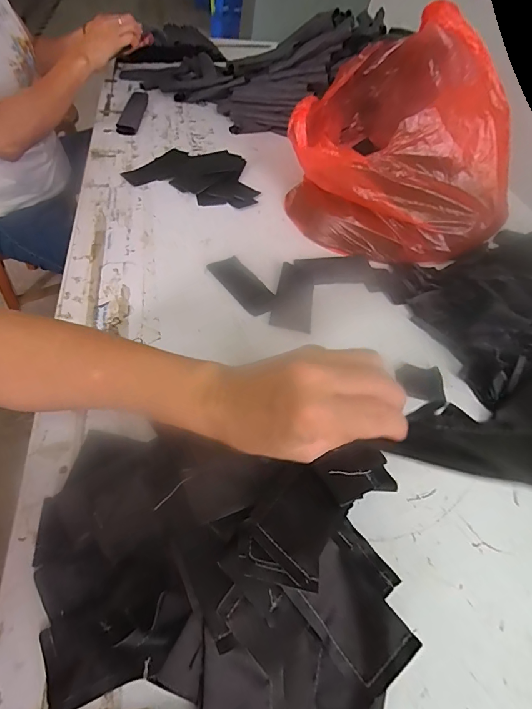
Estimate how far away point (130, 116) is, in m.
0.886
